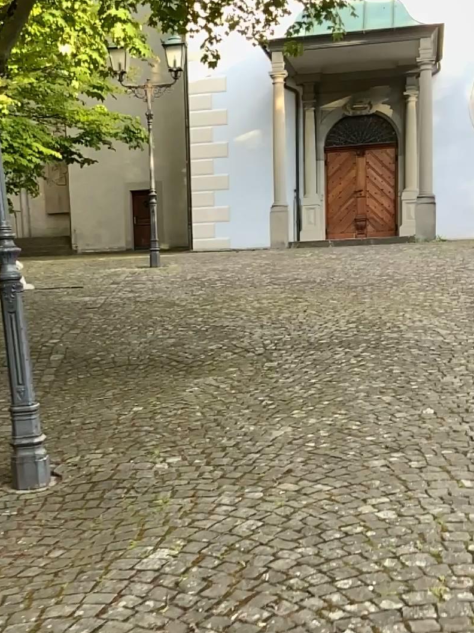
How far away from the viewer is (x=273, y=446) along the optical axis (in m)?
4.68

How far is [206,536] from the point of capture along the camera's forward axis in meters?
3.55

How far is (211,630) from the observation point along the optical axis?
107 inches

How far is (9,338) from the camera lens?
4.35m

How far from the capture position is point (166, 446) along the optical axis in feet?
15.9

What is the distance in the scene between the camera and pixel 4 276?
14.7 feet

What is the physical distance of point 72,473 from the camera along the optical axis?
4.62m

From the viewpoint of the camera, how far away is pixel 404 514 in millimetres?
3605

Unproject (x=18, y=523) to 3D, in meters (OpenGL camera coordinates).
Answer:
(-0.94, -0.89, -4.02)

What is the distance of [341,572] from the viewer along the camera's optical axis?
10.1 feet
